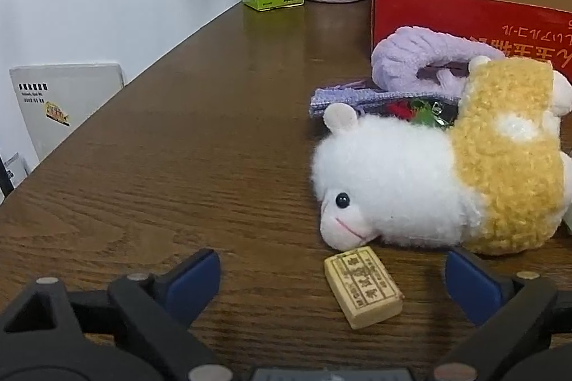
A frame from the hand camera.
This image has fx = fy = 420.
Operator: Give your best guess for how wide the small beige eraser block is. I need it in cm. Just the number.
Robot: 2.3
Operator: Measure the straight-line distance from the plush sheep at (490, 184) to the small beige eraser block at (368, 297). I need it in cm. Just the number.
Robot: 6.4
Operator: The plush sheep is how far from the camera in cm? Just the number.
Robot: 15.2
